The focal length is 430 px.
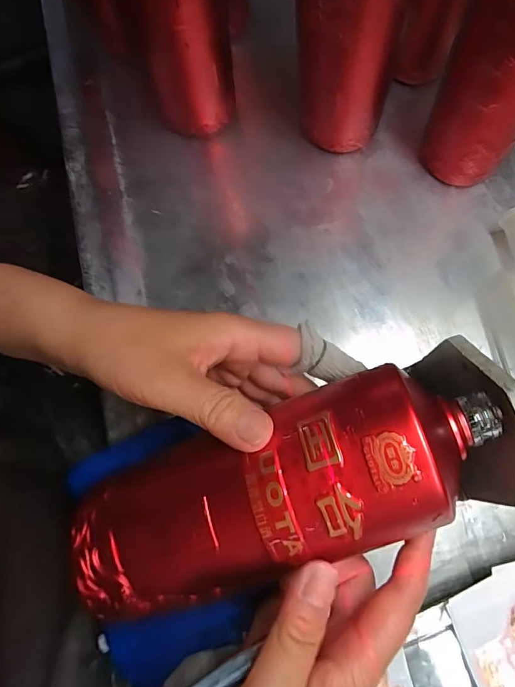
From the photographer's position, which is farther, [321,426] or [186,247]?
[186,247]

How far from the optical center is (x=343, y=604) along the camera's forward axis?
23.2 cm

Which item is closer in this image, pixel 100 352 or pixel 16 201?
pixel 100 352

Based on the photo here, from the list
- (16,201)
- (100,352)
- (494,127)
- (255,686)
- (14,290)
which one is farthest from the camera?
(16,201)

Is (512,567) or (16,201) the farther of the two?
(16,201)

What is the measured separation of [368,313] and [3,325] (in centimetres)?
24.6

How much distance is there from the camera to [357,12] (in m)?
0.25

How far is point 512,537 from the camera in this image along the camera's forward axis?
0.29 metres

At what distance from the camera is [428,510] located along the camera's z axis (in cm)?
19.5

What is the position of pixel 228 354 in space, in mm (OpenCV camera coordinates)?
(-12, 4, 238)

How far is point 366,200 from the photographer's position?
37.7 centimetres

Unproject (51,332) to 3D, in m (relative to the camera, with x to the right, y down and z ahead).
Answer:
(-0.100, -0.008, 0.237)

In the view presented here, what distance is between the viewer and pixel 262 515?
7.77 inches

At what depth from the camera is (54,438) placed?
34.0 centimetres

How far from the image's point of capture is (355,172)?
0.38 m

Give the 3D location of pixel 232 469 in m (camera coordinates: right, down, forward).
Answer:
(-0.009, 0.061, 0.223)

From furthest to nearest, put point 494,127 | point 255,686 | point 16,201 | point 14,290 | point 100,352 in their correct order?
1. point 16,201
2. point 494,127
3. point 14,290
4. point 100,352
5. point 255,686

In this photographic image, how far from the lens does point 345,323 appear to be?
347mm

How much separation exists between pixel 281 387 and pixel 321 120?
246 millimetres

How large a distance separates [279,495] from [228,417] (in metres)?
0.04

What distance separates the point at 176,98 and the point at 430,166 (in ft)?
0.78

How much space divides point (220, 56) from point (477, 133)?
217 millimetres

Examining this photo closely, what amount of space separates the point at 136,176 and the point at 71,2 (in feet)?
0.58
